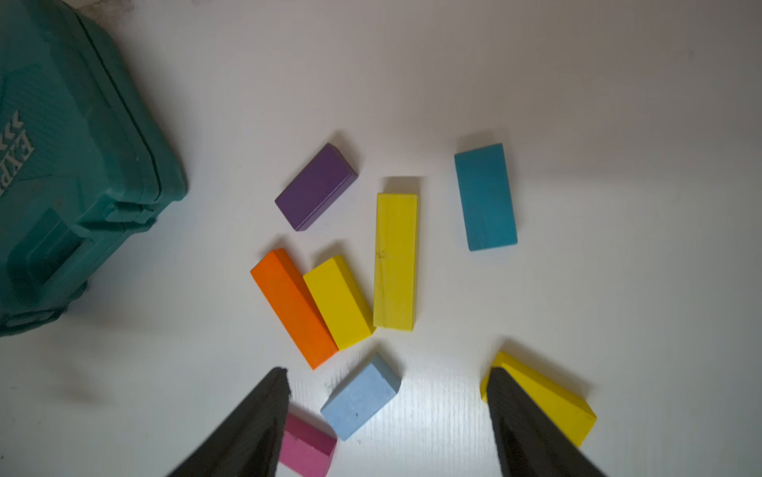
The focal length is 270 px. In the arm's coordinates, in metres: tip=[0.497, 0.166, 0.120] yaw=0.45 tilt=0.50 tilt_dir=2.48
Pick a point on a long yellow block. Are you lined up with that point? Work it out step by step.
Long yellow block: at (395, 261)
Going straight down, the gripper lands at: (416, 309)
Gap right in the image ≈ -0.014 m
Gap up in the image ≈ 0.032 m
Image right, in the arm's axes = (cos(yaw), sin(yaw)) = (cos(0.45), sin(0.45)) = (0.900, 0.435)
Image up, in the arm's axes = (-sin(yaw), cos(yaw)) = (-0.435, 0.900)
Move = gap right * image right + gap up * image up = -0.014 * (0.900, 0.435) + 0.032 * (-0.435, 0.900) = (-0.027, 0.023) m
Target = tip + move = (0.497, 0.166) + (-0.027, 0.023) = (0.470, 0.189) m
Distance to move = sqrt((-0.027)^2 + 0.023^2) = 0.035 m
Lined up (within 0.02 m)? 0.035 >= 0.02, so no
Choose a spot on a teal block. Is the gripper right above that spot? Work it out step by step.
Teal block: at (486, 197)
Going straight down, the gripper lands at: (416, 309)
Gap right in the image ≈ 0.044 m
Gap up in the image ≈ 0.073 m
Image right, in the arm's axes = (cos(yaw), sin(yaw)) = (cos(0.45), sin(0.45)) = (0.900, 0.435)
Image up, in the arm's axes = (-sin(yaw), cos(yaw)) = (-0.435, 0.900)
Move = gap right * image right + gap up * image up = 0.044 * (0.900, 0.435) + 0.073 * (-0.435, 0.900) = (0.008, 0.085) m
Target = tip + move = (0.497, 0.166) + (0.008, 0.085) = (0.505, 0.251) m
Distance to move = sqrt(0.008^2 + 0.085^2) = 0.085 m
Lined up (within 0.02 m)? 0.085 >= 0.02, so no
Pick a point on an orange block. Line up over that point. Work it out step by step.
Orange block: at (293, 307)
Going straight down, the gripper lands at: (416, 309)
Gap right in the image ≈ -0.096 m
Gap up in the image ≈ -0.005 m
Image right, in the arm's axes = (cos(yaw), sin(yaw)) = (cos(0.45), sin(0.45)) = (0.900, 0.435)
Image up, in the arm's axes = (-sin(yaw), cos(yaw)) = (-0.435, 0.900)
Move = gap right * image right + gap up * image up = -0.096 * (0.900, 0.435) + (-0.005) * (-0.435, 0.900) = (-0.084, -0.046) m
Target = tip + move = (0.497, 0.166) + (-0.084, -0.046) = (0.413, 0.120) m
Distance to move = sqrt((-0.084)^2 + (-0.046)^2) = 0.096 m
Lined up before the move (within 0.02 m)? 0.096 >= 0.02, so no
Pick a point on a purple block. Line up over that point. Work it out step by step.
Purple block: at (316, 187)
Going straight down, the gripper lands at: (416, 309)
Gap right in the image ≈ -0.075 m
Gap up in the image ≈ 0.082 m
Image right, in the arm's axes = (cos(yaw), sin(yaw)) = (cos(0.45), sin(0.45)) = (0.900, 0.435)
Image up, in the arm's axes = (-sin(yaw), cos(yaw)) = (-0.435, 0.900)
Move = gap right * image right + gap up * image up = -0.075 * (0.900, 0.435) + 0.082 * (-0.435, 0.900) = (-0.103, 0.041) m
Target = tip + move = (0.497, 0.166) + (-0.103, 0.041) = (0.394, 0.207) m
Distance to move = sqrt((-0.103)^2 + 0.041^2) = 0.111 m
Lined up before the move (within 0.02 m)? 0.111 >= 0.02, so no
